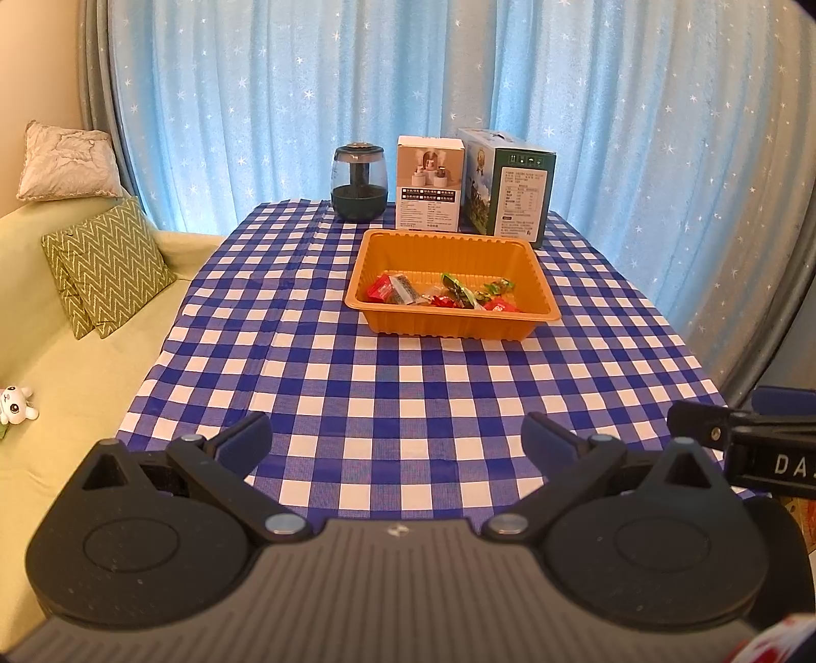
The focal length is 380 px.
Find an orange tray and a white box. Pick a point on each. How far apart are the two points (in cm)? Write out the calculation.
Orange tray: pixel (474, 258), depth ≈ 62.3 cm
White box: pixel (429, 164), depth ≈ 71.6 cm
Difference across the image ≈ 22.0 cm
Depth difference = 71.6 − 62.3 = 9.3 cm
Total distance = √(difference across the image² + depth difference²) = √(22.0² + 9.3²) = 23.9 cm
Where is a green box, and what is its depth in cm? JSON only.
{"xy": [508, 173], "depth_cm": 64.4}
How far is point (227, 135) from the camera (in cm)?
104.5
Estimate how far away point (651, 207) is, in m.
0.88
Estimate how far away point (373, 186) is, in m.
0.82
